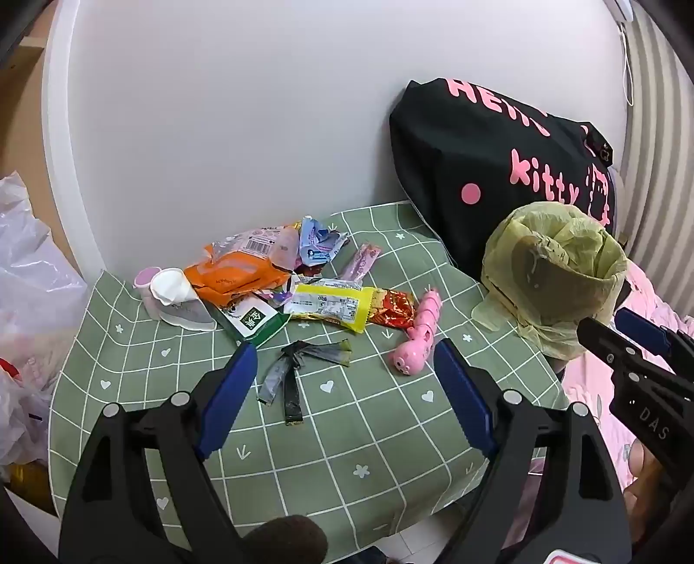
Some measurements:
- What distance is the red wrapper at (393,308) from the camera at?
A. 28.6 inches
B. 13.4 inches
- B
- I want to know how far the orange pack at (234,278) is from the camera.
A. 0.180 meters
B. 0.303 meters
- B
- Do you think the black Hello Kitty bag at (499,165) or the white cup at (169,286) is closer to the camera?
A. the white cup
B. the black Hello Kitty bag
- A
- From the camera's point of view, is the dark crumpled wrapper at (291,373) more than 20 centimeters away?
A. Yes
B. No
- A
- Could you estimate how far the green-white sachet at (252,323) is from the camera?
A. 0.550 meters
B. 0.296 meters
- B
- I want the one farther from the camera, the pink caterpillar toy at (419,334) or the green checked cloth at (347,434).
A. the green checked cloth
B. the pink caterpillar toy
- B
